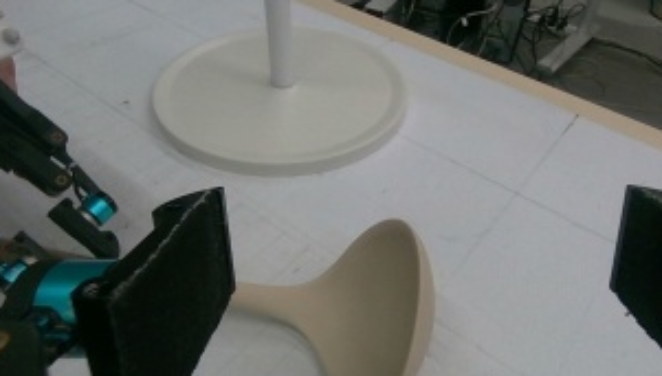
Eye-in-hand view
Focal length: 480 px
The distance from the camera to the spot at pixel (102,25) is 505 millimeters.
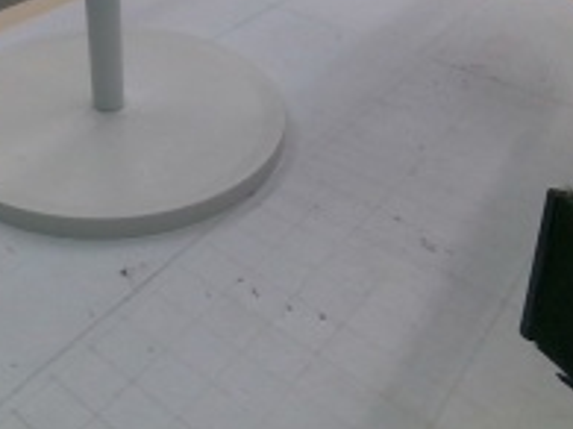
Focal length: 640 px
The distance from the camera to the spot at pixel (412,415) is 257 millimeters.
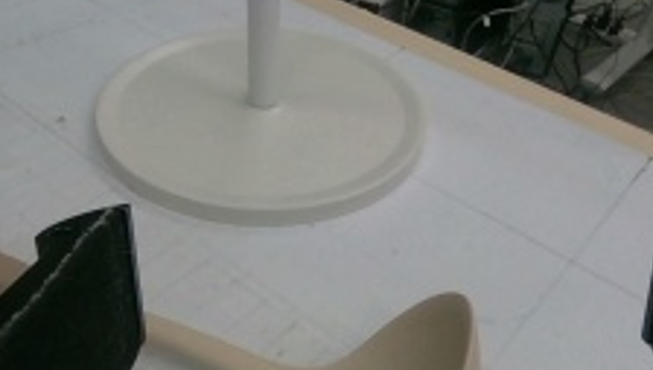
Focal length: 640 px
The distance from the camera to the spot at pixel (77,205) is 340 millimeters.
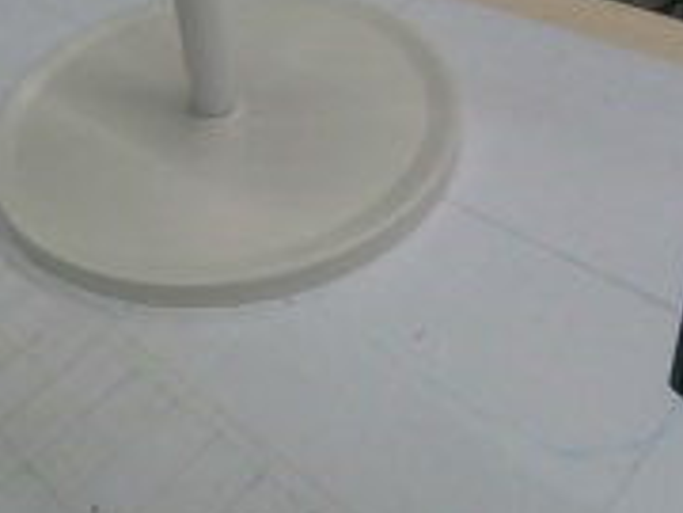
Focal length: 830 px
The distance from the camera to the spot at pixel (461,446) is 261 millimeters.
